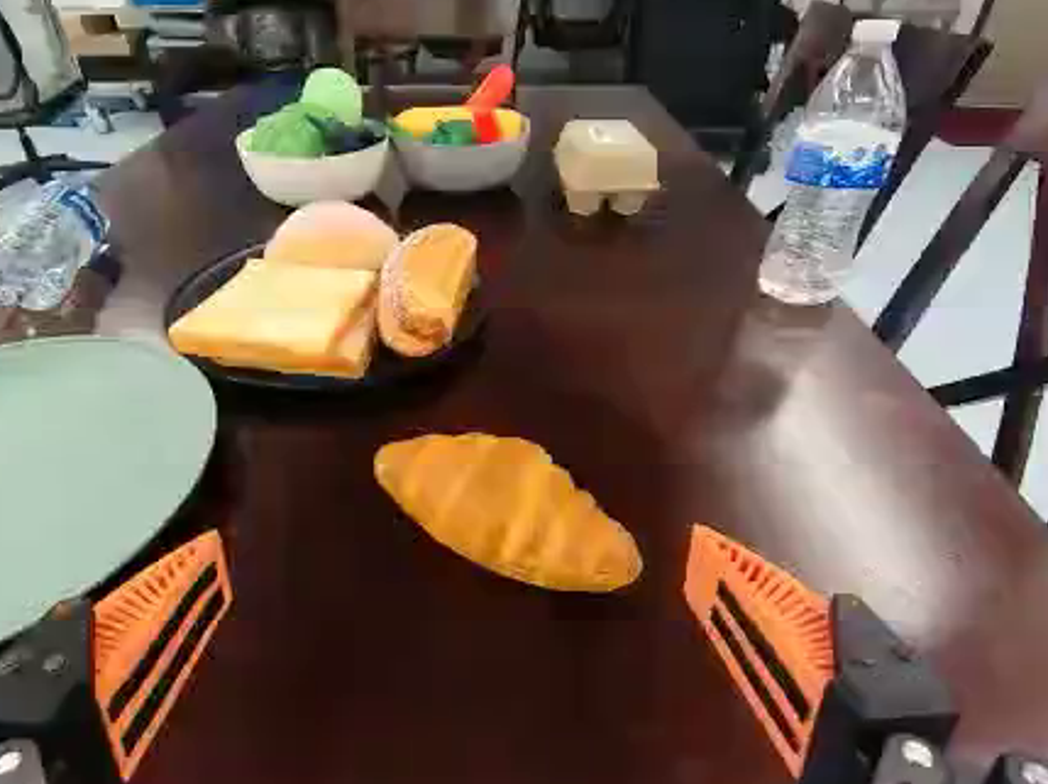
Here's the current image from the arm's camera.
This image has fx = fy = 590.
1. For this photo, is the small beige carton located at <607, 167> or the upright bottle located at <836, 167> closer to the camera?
the upright bottle
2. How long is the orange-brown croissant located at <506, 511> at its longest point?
approximately 13.8 cm
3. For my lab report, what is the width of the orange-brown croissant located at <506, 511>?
approximately 6.3 cm
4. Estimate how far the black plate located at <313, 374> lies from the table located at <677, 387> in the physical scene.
approximately 24.3 cm
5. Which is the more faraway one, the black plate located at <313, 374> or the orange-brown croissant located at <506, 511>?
the black plate
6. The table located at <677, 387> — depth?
approximately 39.5 cm
